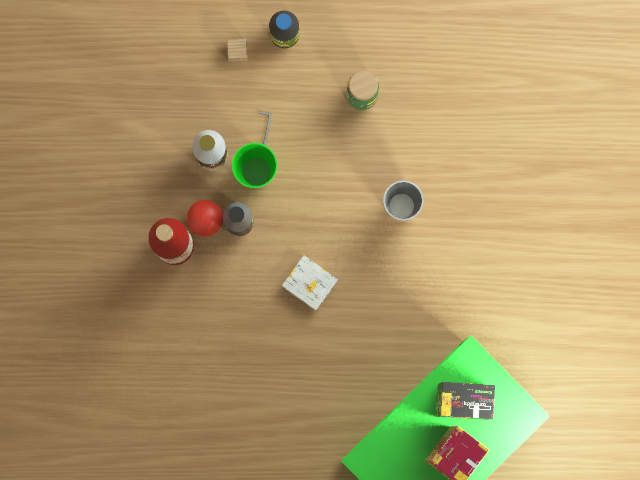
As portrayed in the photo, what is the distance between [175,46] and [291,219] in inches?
16.39

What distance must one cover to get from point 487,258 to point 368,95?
40.9 cm

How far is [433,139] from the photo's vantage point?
455.0 centimetres

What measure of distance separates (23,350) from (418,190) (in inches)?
33.04

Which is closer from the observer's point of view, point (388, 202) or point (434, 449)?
point (434, 449)

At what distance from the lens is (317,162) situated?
4547mm

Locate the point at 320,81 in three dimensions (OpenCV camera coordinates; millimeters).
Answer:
(1, -315, 4560)

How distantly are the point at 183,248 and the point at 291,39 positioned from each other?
0.478 metres

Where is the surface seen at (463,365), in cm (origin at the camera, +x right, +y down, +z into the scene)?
(26.6, 23.3, 425.3)

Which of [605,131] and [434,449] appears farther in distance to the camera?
[605,131]

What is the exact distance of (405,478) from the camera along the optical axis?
4.235m

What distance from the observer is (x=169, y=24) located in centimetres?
457.1

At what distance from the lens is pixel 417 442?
4.241 meters

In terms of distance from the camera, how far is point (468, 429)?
4243mm

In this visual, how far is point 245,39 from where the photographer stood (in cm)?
453.1

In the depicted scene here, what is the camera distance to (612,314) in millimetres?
4519
